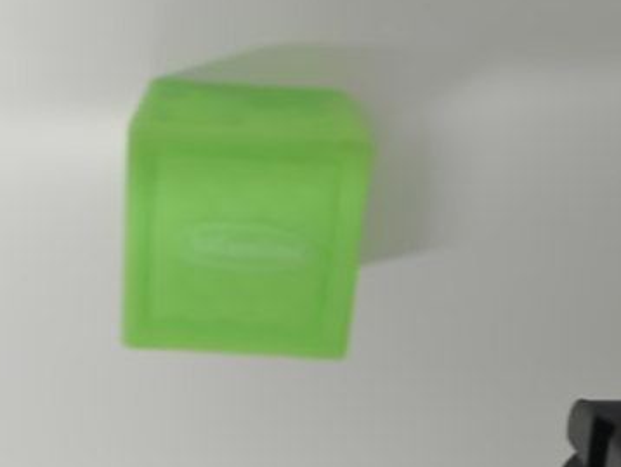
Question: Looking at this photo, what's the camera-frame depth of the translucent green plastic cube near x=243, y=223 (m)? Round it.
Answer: 0.19m.

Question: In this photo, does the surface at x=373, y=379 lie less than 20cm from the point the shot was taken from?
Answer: No.

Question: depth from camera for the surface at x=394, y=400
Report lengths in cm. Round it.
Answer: 27cm.

